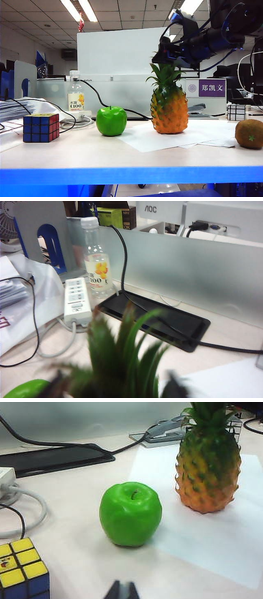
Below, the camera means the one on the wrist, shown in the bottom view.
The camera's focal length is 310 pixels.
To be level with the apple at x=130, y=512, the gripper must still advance 0.223 m.
